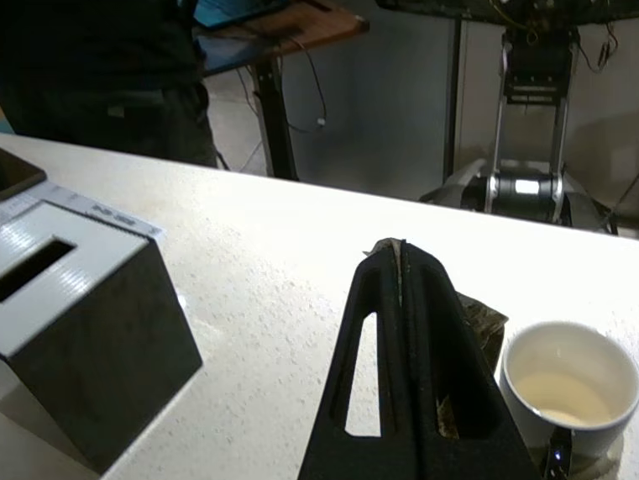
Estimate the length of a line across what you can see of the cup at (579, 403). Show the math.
Actual span ≈ 9.6 cm
Endpoints: (539, 324), (605, 454)
Apparent span = √((605 - 539)² + (454 - 324)²) = 146 px
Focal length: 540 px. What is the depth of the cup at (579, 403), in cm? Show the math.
Distance = focal length · actual span / apparent span = 540 · 9.6 / 146 = 35.5 cm
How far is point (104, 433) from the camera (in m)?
0.430
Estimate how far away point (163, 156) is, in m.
0.960
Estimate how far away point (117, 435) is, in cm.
44.4
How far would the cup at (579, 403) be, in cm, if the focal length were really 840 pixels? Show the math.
Distance = focal length · actual span / apparent span = 840 · 9.6 / 146 = 55.2 cm
